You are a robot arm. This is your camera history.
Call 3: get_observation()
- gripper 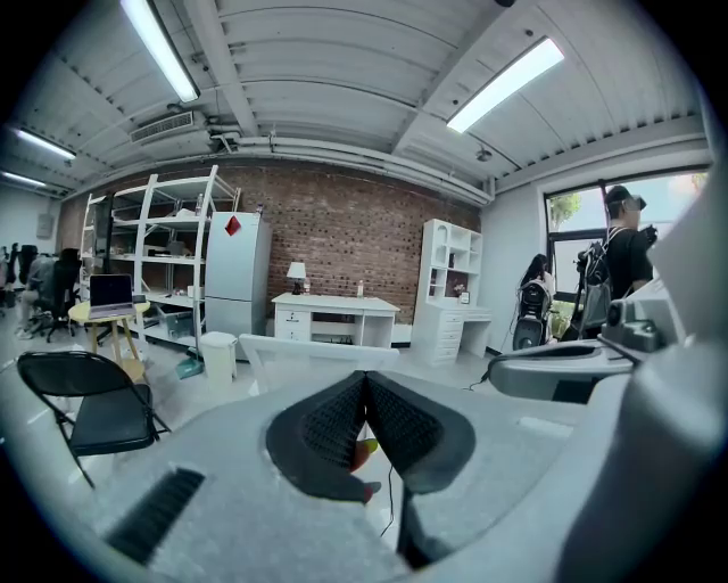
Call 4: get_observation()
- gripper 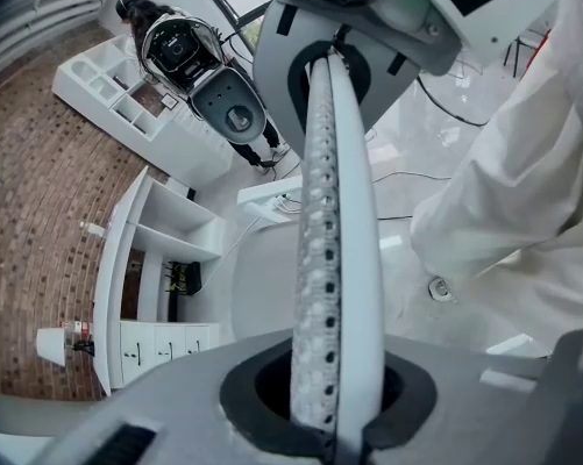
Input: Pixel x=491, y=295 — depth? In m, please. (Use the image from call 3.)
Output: 2.37 m
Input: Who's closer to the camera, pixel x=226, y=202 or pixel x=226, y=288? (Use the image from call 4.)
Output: Pixel x=226, y=288
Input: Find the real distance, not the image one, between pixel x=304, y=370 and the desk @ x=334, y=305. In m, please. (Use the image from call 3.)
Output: 1.14 m
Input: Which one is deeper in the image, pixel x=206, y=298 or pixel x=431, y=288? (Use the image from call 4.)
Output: Pixel x=206, y=298
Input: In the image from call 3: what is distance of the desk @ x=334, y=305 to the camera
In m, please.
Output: 1.57 m
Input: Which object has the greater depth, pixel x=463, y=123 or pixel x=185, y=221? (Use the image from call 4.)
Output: Pixel x=185, y=221
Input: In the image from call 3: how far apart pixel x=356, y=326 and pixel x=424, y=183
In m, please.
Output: 2.29 m
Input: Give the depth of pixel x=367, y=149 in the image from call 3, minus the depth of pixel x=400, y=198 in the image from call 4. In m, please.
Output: 0.92 m
